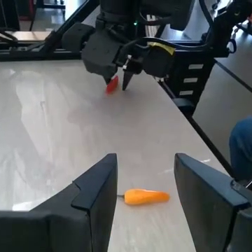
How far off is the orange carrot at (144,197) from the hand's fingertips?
Straight-line range from the fingertips to the orange carrot at (144,197): 16.4 centimetres.
